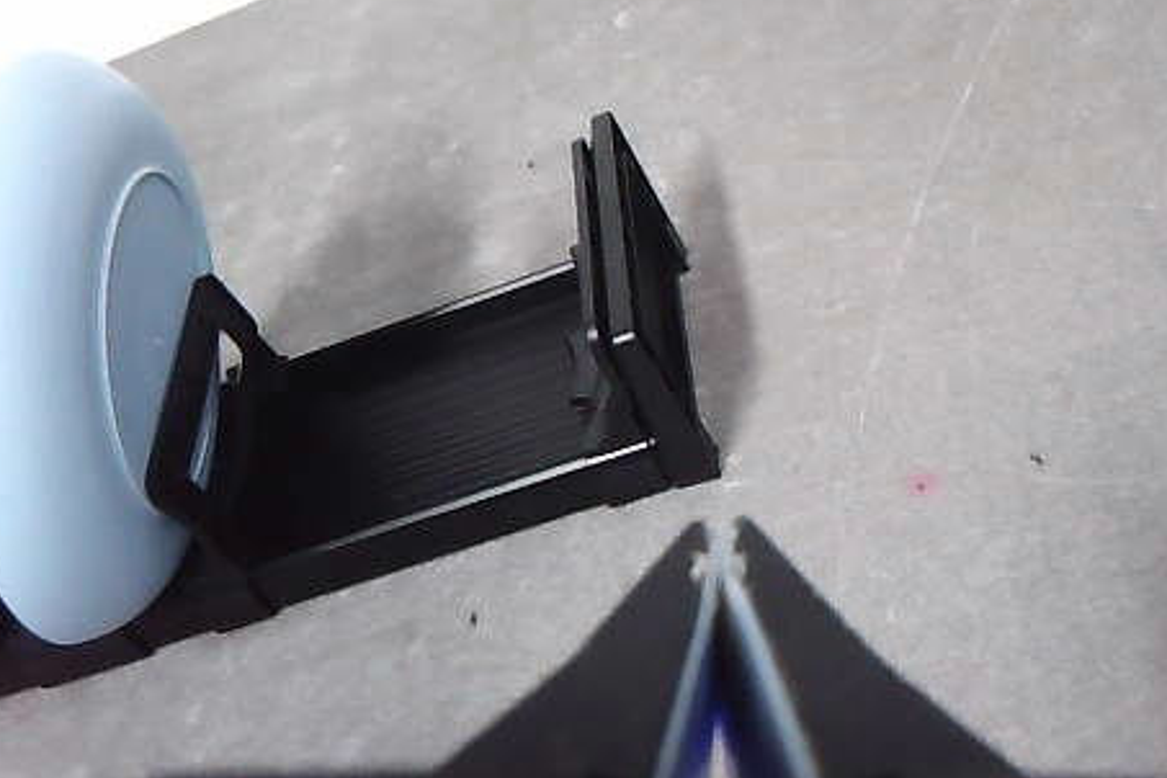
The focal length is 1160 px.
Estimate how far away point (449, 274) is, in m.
0.53
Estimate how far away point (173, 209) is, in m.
0.42
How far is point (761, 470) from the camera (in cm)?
39.7
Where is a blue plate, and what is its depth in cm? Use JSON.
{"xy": [60, 346], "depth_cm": 32.7}
